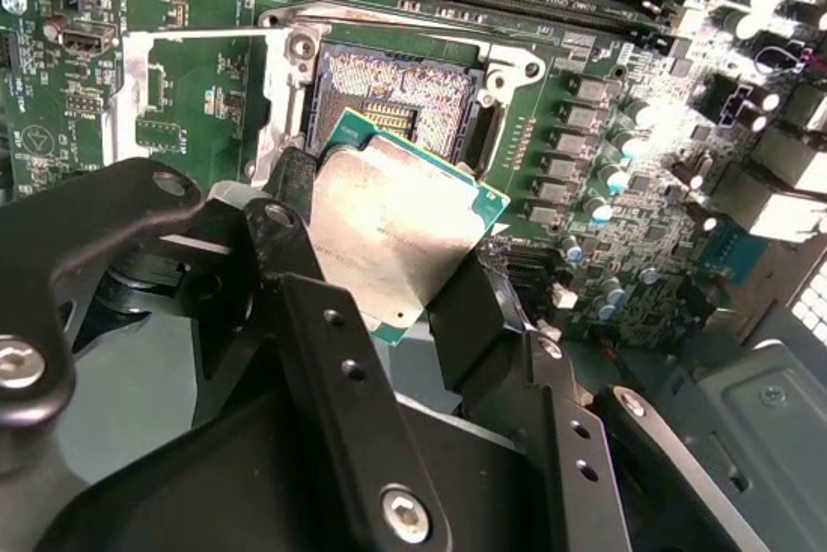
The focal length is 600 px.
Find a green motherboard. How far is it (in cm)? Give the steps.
Position in the image: (657, 14)
Opposite edges: (9, 123), (815, 123)
Apparent size = 815 - 9 = 806 px
Real size ≈ 29.6 cm
Distance = focal length × real size / apparent size = 600 × 29.6 / 806 = 22.0 cm
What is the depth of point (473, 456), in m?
0.09
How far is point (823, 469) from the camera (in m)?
0.19
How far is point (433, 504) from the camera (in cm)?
6.7
